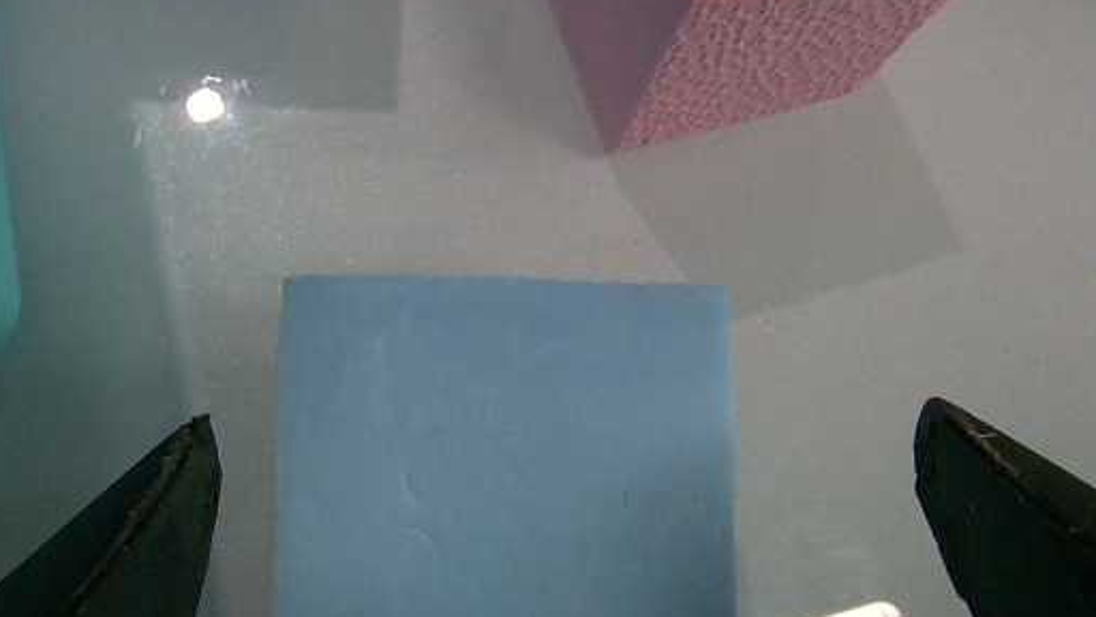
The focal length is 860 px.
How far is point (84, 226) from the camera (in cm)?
17.9
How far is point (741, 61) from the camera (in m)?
0.16
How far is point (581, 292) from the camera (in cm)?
11.3
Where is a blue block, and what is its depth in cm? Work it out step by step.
Pixel: (506, 450)
Edges: (279, 503), (731, 503)
Apparent size = 731 - 279 = 452 px
True size: about 5.5 cm
Distance = focal length * true size / apparent size = 860 * 5.5 / 452 = 10.5 cm
